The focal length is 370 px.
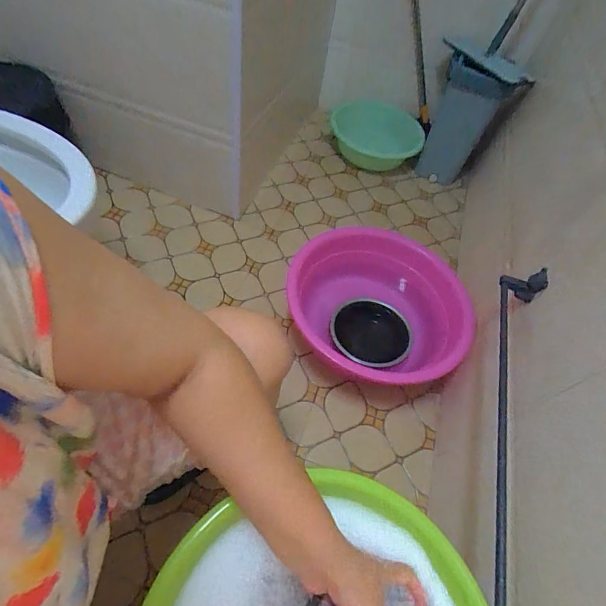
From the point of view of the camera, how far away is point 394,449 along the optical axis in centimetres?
83.5

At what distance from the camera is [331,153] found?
4.624 ft

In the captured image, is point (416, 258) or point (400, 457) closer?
point (400, 457)

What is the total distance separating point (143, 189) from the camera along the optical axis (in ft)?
3.818

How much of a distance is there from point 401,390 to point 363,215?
2.045 feet

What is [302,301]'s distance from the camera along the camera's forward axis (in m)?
1.037

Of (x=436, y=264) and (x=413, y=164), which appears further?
(x=413, y=164)

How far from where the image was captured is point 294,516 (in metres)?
0.344

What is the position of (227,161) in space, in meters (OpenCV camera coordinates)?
(-0.226, -0.423, 1.103)

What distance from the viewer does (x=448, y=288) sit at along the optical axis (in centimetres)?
105.9

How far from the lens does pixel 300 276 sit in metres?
1.022

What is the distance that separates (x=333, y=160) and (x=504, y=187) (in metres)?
0.583

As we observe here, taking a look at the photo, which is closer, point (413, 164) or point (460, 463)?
point (460, 463)

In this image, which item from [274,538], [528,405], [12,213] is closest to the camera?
[12,213]

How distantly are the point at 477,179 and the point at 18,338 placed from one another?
54.34 inches

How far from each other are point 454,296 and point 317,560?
874mm

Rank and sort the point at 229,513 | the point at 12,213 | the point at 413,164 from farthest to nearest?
the point at 413,164
the point at 229,513
the point at 12,213

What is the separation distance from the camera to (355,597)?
33.8 centimetres

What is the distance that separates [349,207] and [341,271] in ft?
1.190

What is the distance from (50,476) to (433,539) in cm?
38.3

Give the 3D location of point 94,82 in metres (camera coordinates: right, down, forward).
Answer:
(-0.599, -0.632, 1.062)

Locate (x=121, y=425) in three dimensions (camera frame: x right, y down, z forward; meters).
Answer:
(-0.201, 0.135, 0.409)

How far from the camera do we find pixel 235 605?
37.6cm
